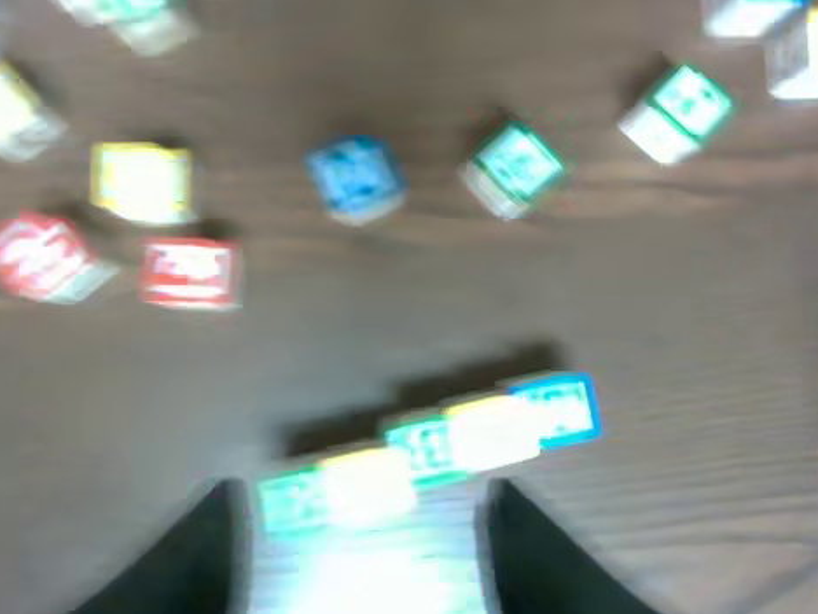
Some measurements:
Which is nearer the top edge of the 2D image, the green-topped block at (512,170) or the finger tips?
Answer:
the green-topped block at (512,170)
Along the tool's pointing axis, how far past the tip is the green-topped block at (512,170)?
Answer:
approximately 19.7 cm
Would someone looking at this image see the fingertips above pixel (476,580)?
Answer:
yes
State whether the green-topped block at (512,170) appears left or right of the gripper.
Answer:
right
